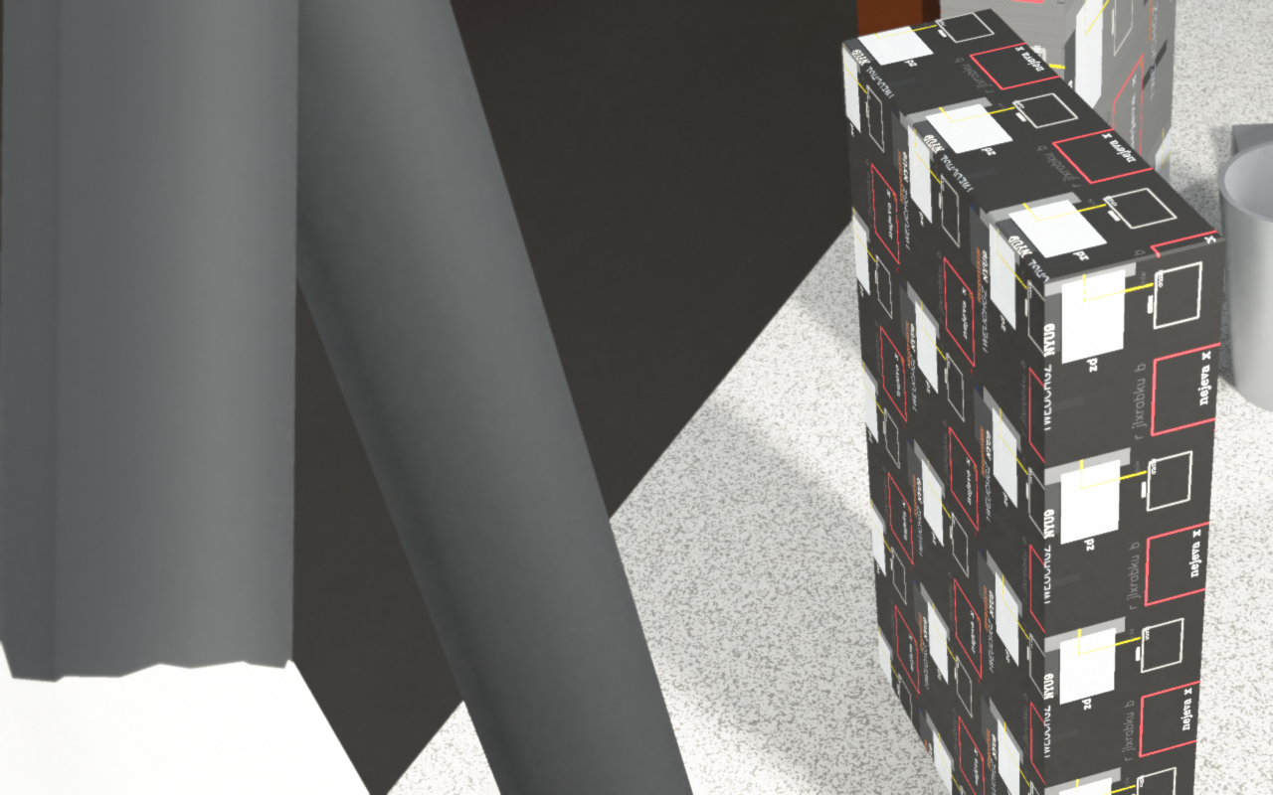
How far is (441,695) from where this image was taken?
1867 millimetres

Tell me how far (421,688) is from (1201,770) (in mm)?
1131

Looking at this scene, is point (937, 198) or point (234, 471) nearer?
point (234, 471)

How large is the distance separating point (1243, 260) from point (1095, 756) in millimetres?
348

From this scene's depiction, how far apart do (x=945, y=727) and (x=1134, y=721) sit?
127 millimetres

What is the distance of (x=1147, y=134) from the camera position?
1041 millimetres

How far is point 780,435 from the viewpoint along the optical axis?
3.430ft

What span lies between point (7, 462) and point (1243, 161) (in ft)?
2.469

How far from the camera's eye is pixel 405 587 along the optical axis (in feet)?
6.546

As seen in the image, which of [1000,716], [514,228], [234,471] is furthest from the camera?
[1000,716]

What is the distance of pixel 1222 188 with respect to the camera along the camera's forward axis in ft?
3.195

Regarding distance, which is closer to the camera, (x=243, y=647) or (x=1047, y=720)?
(x=243, y=647)

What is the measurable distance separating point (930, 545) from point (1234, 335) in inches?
12.12

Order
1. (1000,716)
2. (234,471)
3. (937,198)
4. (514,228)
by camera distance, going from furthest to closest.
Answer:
(1000,716)
(937,198)
(514,228)
(234,471)

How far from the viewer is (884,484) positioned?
82.1 centimetres

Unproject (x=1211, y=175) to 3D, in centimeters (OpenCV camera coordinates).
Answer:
(33.0, -12.8, 120.3)

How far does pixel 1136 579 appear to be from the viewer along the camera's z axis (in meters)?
0.667

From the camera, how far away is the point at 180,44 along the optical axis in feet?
1.193

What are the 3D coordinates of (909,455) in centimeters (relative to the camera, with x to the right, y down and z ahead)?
(10.1, 2.2, 77.6)

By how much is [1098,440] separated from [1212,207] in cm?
58.7

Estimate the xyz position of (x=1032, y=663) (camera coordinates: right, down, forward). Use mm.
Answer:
(130, 87, 689)

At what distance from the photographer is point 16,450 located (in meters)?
0.369

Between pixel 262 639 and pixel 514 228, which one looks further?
pixel 514 228
